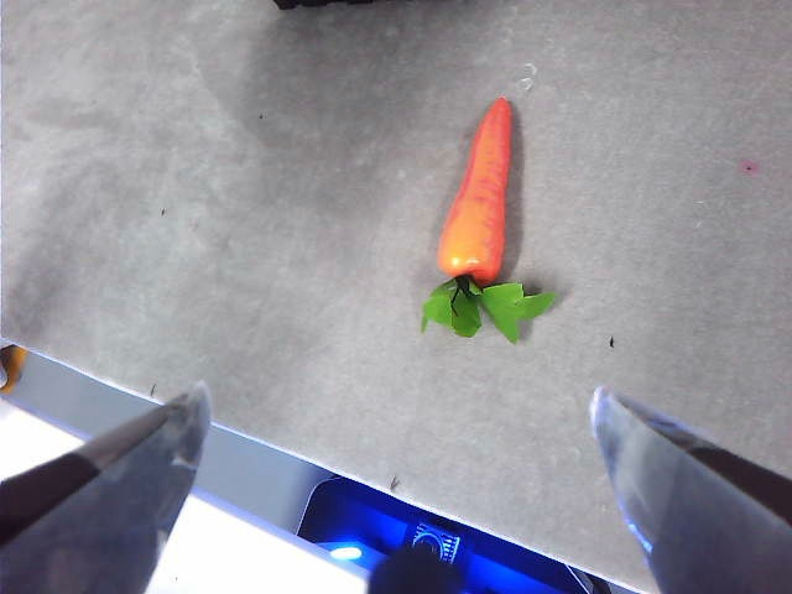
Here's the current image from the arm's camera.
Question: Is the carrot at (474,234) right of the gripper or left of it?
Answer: right

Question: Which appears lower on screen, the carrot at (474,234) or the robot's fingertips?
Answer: the robot's fingertips

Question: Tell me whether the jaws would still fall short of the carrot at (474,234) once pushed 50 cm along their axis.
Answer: no

